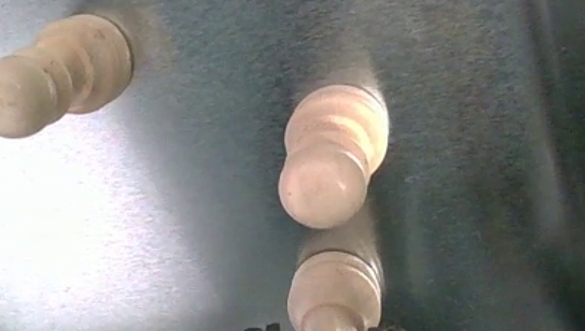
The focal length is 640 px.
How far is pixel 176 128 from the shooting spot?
11.6cm

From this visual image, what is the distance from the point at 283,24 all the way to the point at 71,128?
0.149ft

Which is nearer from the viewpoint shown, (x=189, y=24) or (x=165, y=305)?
(x=189, y=24)

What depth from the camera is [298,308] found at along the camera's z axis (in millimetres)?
109

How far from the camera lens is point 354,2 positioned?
0.102 meters

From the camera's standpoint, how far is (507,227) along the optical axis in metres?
0.112

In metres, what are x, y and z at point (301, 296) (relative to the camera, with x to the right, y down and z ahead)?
(0.002, 0.022, 0.111)

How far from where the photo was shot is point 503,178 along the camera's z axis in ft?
0.356

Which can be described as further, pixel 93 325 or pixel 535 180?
pixel 93 325

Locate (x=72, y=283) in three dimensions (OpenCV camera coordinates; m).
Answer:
(-0.045, 0.024, 0.133)

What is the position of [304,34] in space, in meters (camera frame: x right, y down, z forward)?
(0.002, -0.022, 0.106)

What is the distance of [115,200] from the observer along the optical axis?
124mm

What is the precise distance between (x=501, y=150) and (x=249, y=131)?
44 mm

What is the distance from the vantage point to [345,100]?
10.1cm

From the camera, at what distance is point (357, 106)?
10.0 centimetres

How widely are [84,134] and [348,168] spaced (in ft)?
0.190

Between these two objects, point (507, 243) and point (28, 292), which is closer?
point (507, 243)

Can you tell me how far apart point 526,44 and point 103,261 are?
8.9 centimetres

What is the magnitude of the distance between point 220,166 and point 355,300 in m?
0.034

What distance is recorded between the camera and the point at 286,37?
10.6cm
